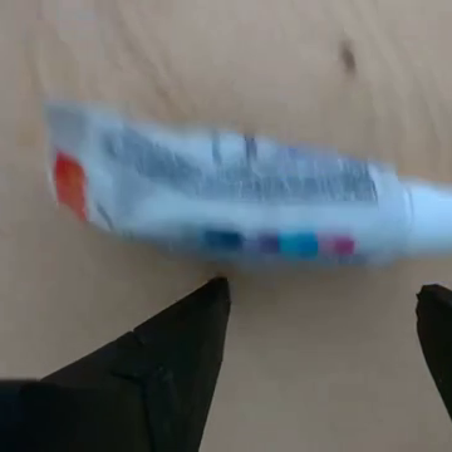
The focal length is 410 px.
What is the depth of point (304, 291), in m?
0.11
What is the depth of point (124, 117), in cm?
9.3
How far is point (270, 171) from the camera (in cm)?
9.5
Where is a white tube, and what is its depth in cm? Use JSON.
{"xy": [251, 195], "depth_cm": 9.4}
